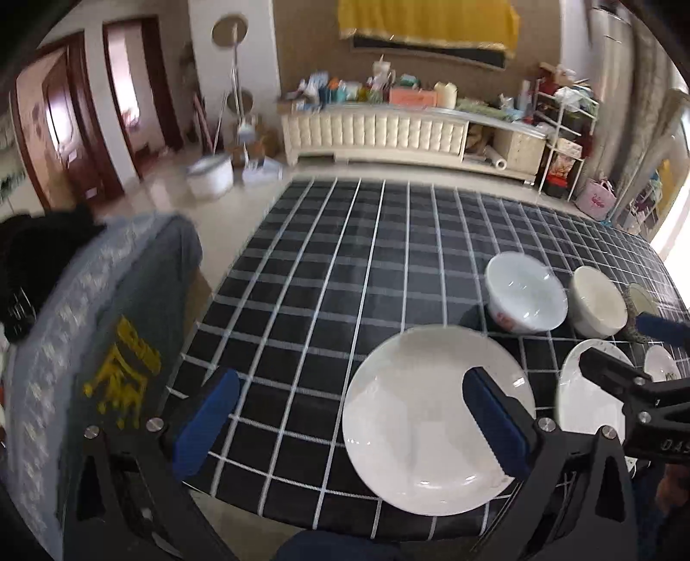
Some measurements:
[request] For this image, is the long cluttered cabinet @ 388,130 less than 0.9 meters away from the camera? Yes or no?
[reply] no
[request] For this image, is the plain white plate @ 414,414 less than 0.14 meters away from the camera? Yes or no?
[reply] no
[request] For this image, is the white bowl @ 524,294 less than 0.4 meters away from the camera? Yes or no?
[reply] yes
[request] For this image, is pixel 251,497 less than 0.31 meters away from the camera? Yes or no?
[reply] yes
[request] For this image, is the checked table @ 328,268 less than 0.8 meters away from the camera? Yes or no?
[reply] yes
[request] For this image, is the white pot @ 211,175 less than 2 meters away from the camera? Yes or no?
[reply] yes
